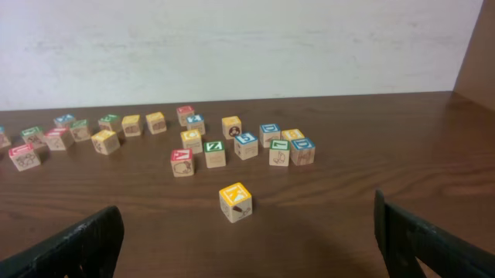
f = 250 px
What distance separates the lone yellow block from the camera? -> ~291 millimetres
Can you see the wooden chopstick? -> No
